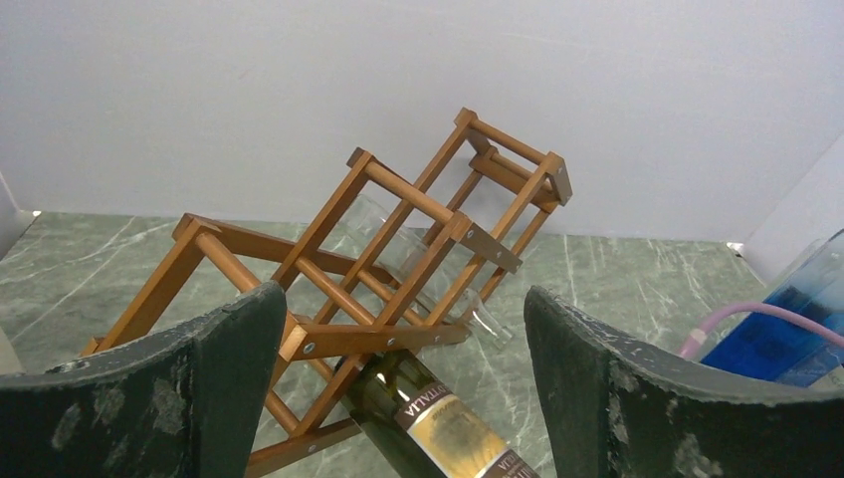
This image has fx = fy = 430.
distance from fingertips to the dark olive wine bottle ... 200mm
